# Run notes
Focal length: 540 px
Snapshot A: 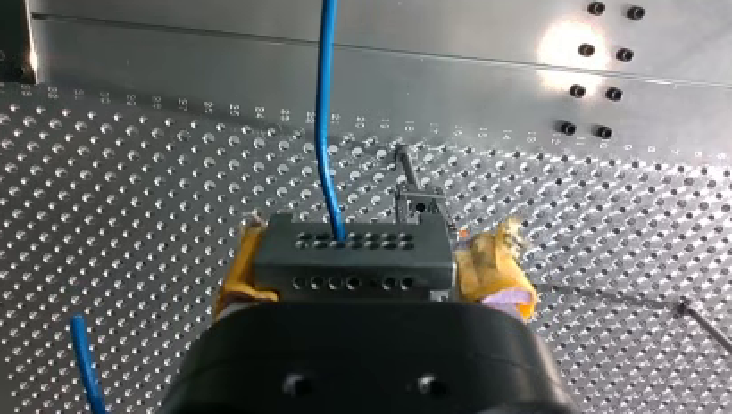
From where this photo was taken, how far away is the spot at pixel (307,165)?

Estimated at 47.3 centimeters.

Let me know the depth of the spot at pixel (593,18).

42.4 centimeters from the camera.

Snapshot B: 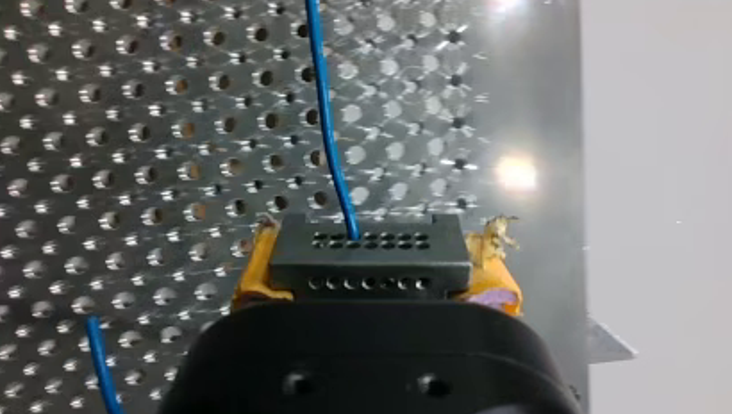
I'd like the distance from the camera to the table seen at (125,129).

It's roughly 25.9 centimeters from the lens.

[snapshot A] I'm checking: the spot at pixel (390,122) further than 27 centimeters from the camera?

Yes

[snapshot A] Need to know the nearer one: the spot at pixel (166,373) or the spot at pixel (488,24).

The spot at pixel (488,24) sits closer.

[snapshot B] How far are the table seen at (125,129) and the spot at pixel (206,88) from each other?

Roughly 4.3 centimeters.

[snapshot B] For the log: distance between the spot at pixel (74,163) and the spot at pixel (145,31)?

Approximately 7.2 centimeters.

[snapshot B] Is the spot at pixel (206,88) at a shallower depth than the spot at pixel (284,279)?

No

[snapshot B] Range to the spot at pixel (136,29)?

I'd estimate 26.1 centimeters.

